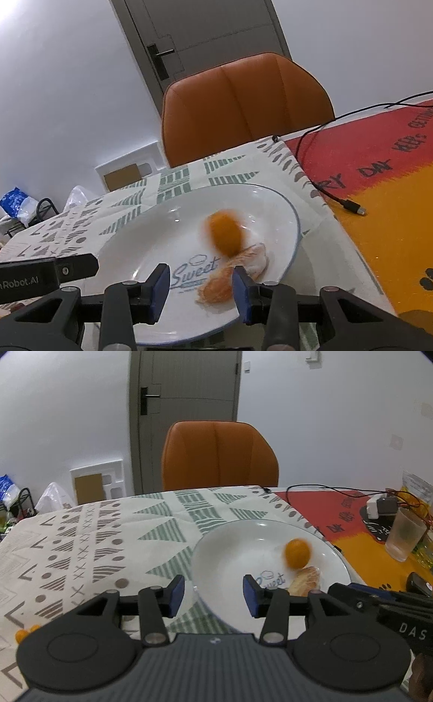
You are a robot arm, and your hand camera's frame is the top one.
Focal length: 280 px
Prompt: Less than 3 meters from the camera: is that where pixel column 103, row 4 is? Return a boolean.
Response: True

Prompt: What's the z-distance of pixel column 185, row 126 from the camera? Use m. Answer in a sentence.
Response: I'd say 0.72 meters.

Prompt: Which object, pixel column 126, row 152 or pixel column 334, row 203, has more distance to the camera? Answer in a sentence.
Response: Pixel column 126, row 152 is further away.

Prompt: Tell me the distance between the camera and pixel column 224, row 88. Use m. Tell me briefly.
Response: About 0.77 meters.

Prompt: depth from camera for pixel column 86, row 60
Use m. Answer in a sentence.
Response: The depth is 1.49 meters.

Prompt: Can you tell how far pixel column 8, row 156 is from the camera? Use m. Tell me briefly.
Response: Looks like 1.64 meters.

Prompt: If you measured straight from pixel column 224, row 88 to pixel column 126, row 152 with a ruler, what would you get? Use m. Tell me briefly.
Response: Approximately 1.14 meters.

